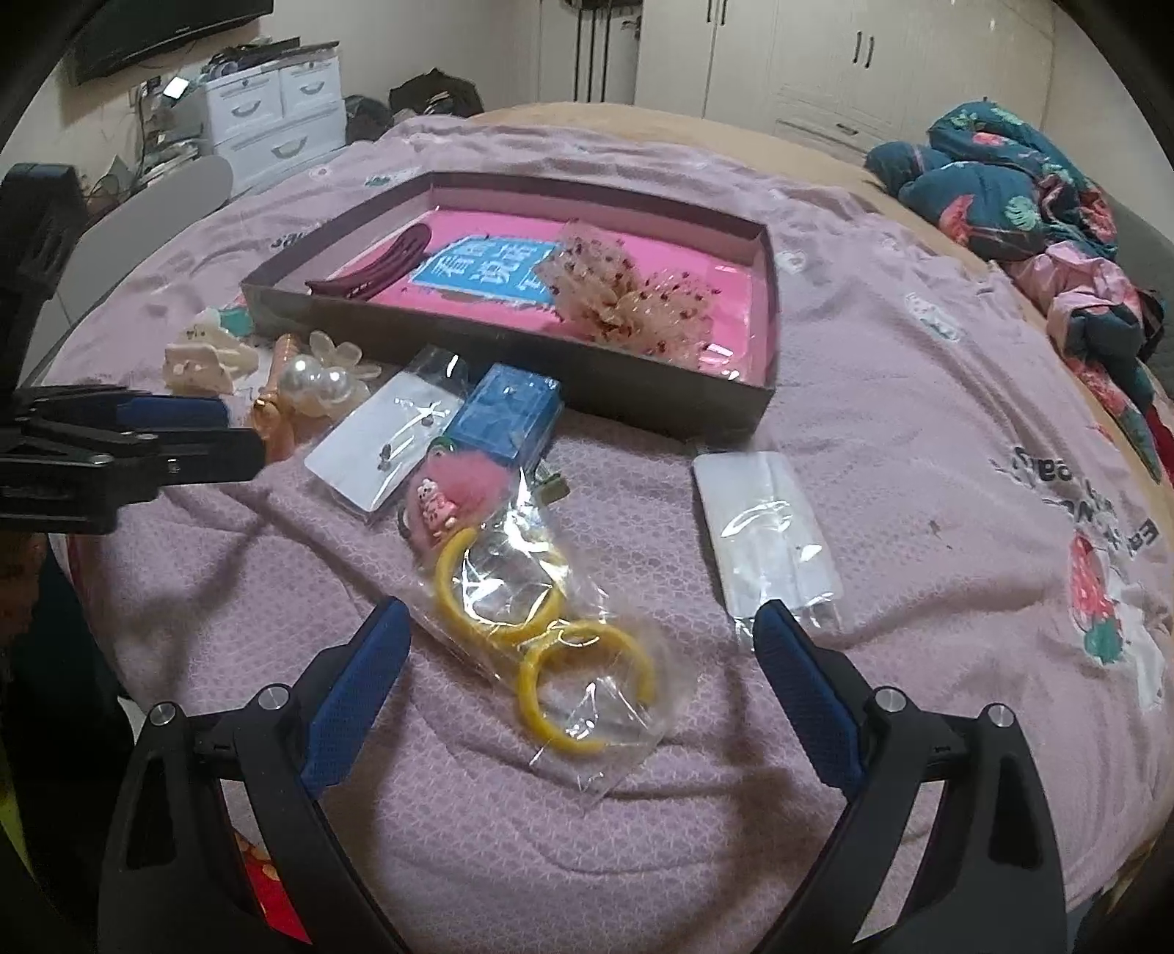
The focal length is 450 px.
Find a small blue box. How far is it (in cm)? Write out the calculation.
Position in the image: (507, 419)
Edge pixels: (469, 397), (551, 432)
Size in the image = sqrt((551 - 469)^2 + (432 - 397)^2) = 89 px
Real size: about 3.3 cm
Depth = focal length * real size / size in the image = 450 * 3.3 / 89 = 16.7 cm
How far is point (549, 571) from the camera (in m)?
0.121
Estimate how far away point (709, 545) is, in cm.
15.4
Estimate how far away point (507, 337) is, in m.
0.171
